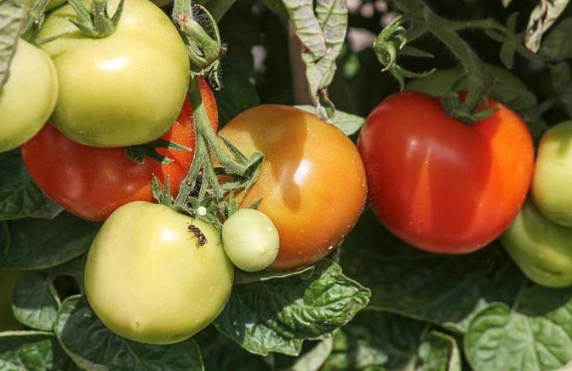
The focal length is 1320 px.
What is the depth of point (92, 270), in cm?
49.6
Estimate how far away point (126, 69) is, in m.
0.462
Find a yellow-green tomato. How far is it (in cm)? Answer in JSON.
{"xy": [156, 273], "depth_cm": 48.2}
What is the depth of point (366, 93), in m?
0.737
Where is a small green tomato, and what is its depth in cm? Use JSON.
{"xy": [250, 239], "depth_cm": 48.8}
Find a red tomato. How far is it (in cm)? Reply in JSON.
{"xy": [108, 166], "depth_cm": 50.9}
